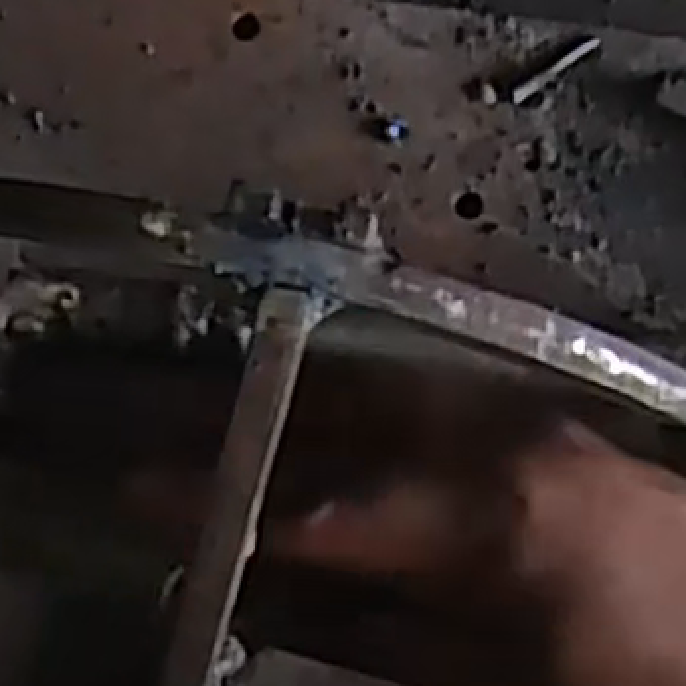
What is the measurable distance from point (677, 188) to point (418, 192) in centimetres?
7.0

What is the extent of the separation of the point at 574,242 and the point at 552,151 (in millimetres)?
26

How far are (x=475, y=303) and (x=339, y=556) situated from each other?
0.193ft

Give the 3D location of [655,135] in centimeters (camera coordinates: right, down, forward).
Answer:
(8.5, -5.7, 38.5)

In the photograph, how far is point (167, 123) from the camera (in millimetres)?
381

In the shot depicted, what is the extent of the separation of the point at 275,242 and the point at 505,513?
6.9cm

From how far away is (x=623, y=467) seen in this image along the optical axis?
285 millimetres

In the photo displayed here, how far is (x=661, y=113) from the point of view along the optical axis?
0.385 meters

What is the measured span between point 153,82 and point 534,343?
0.539ft

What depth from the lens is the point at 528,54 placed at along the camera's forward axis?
388 millimetres

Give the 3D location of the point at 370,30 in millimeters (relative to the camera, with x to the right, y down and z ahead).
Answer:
(8, -87, 388)

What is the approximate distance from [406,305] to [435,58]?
149 millimetres

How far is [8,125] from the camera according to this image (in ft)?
1.237

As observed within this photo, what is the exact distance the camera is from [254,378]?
0.840 ft

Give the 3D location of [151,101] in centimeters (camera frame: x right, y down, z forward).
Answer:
(-5.3, -6.7, 38.1)

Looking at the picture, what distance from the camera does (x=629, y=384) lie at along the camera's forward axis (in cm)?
27.5

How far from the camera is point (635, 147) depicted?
0.385m

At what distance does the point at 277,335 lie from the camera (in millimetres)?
256
